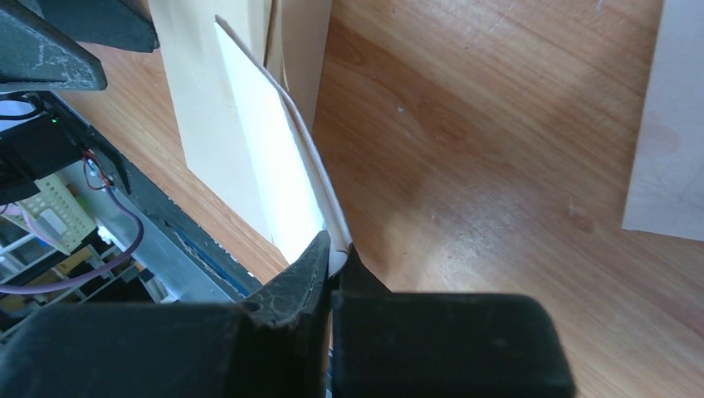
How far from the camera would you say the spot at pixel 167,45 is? 0.186 m
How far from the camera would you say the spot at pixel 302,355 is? 0.060 m
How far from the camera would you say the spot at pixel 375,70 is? 0.118 m
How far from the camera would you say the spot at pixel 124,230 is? 0.667 m
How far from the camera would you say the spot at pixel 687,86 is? 0.072 m
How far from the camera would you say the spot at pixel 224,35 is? 0.141 m
